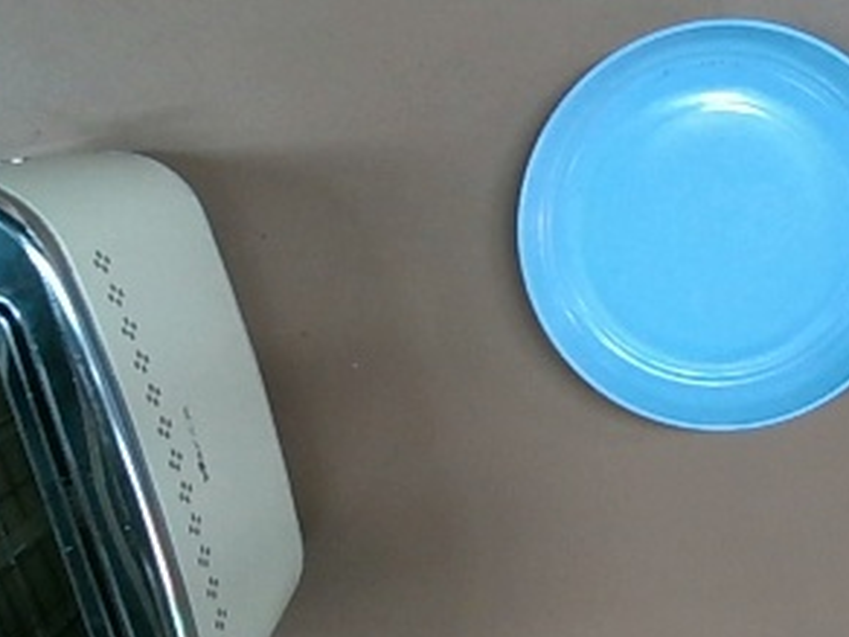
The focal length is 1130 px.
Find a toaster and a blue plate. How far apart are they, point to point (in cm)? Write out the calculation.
Toaster: at (15, 321), depth ≈ 38.3 cm
Blue plate: at (725, 187), depth ≈ 55.3 cm
Difference across the image ≈ 27.2 cm
Depth difference = 55.3 − 38.3 = 17.0 cm
Distance = √(difference across the image² + depth difference²) = √(27.2² + 17.0²) = 32.1 cm
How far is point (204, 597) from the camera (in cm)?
42.7
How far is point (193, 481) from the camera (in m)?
0.440
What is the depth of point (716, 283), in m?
0.561
